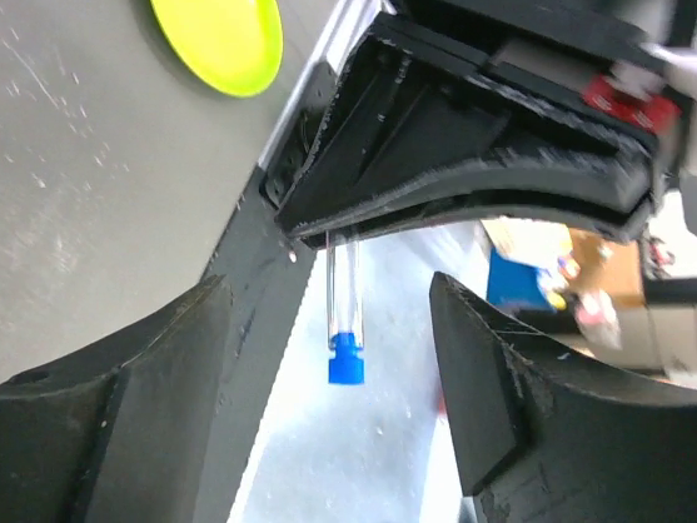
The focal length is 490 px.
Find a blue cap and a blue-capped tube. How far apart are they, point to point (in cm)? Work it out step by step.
Blue cap: at (345, 367), depth: about 16.5 cm
Blue-capped tube: at (345, 297), depth: about 17.5 cm
Gap in the image plane: about 2.2 cm
Depth gap = 17.5 - 16.5 = 1.0 cm
Straight-line distance = sqrt(gap in the image plane^2 + depth gap^2) = sqrt(2.2^2 + 1.0^2) = 2.4 cm
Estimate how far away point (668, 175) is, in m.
0.144
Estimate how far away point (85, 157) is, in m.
0.318
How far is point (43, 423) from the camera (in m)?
0.055
